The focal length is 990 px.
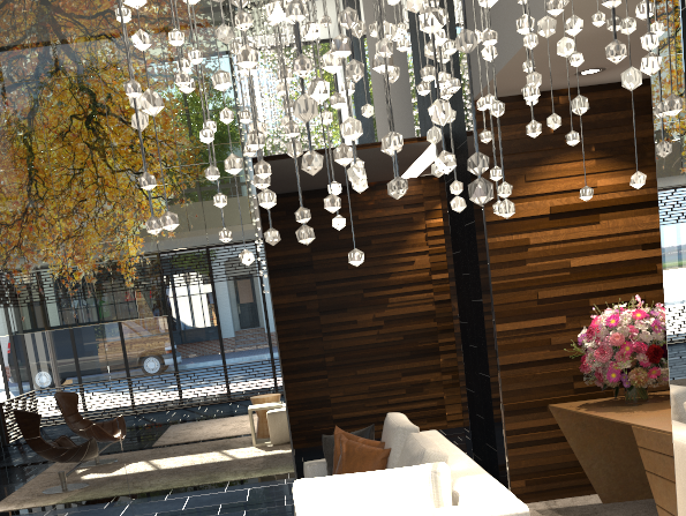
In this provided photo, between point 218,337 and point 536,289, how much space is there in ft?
8.85

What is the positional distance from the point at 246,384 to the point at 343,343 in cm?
308

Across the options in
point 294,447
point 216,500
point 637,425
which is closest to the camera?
point 637,425

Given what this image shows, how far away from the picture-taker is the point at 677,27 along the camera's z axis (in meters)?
3.61

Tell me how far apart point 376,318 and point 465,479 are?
6535mm

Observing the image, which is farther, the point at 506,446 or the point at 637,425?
the point at 506,446

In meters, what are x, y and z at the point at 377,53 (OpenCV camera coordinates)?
(0.07, -0.40, 2.17)

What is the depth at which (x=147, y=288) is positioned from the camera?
27.1ft

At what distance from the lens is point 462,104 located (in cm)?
742

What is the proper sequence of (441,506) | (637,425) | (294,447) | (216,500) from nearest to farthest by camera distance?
1. (441,506)
2. (637,425)
3. (216,500)
4. (294,447)

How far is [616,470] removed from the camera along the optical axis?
668cm

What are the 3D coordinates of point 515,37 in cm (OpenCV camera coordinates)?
(93, -115, 578)

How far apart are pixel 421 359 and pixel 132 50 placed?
520cm

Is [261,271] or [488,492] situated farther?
[261,271]

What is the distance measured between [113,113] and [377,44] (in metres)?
5.51

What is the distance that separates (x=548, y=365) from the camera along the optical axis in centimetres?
703

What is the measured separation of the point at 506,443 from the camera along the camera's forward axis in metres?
6.99

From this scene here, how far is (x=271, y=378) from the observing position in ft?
27.2

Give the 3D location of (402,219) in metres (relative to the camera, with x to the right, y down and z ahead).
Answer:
(0.66, -0.39, 11.34)

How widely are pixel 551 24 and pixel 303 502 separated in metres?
2.40

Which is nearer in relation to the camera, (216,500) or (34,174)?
(34,174)

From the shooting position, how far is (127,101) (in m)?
7.39

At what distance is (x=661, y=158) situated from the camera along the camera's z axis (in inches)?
150
